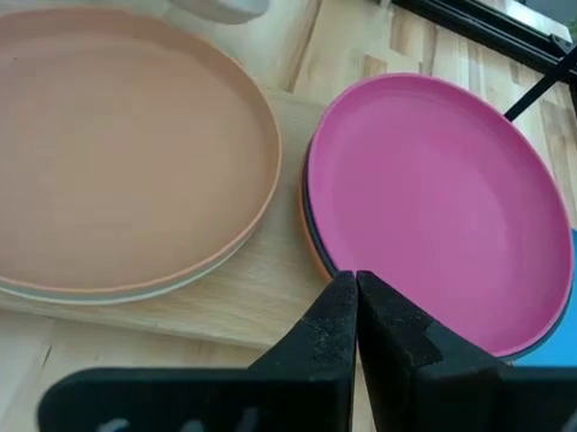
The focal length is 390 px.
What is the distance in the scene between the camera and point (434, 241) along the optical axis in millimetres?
249

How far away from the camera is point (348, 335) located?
6.7 cm

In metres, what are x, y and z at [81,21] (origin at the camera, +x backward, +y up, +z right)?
(-0.265, 0.127, -0.134)

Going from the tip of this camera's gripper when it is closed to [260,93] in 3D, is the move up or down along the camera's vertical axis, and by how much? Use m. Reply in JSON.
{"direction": "up", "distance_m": 0.103}

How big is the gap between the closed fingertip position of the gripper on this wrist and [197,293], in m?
0.14

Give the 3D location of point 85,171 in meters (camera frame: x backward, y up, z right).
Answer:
(-0.239, 0.026, -0.118)

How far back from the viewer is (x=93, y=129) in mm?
253

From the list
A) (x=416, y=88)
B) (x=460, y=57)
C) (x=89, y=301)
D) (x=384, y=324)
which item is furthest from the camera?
(x=460, y=57)

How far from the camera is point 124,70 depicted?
273 mm

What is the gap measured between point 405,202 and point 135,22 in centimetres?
22.0

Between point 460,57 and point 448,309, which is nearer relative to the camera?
point 448,309

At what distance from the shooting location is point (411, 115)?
0.907ft

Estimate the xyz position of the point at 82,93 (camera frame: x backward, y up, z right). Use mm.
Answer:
(-262, 79, -132)

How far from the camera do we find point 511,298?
0.24 metres

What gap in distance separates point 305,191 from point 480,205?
0.14 m

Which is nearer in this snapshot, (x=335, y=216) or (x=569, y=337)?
(x=335, y=216)

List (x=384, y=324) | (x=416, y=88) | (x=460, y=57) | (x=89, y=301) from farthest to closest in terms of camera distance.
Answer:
(x=460, y=57), (x=416, y=88), (x=89, y=301), (x=384, y=324)

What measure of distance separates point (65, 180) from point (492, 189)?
0.28 metres

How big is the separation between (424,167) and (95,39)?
0.791 ft

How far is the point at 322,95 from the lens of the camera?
38.5cm

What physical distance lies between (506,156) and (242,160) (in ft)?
0.65

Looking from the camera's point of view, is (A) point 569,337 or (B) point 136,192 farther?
(A) point 569,337

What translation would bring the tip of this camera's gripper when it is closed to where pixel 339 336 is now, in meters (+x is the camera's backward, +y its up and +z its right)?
(0.041, -0.002, -0.011)

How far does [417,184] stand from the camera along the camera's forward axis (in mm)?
265

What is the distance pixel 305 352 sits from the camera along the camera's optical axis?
62mm

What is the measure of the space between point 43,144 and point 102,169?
0.04 meters

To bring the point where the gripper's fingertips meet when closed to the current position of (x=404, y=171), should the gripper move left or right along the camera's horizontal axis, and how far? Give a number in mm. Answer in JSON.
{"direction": "right", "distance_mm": 60}
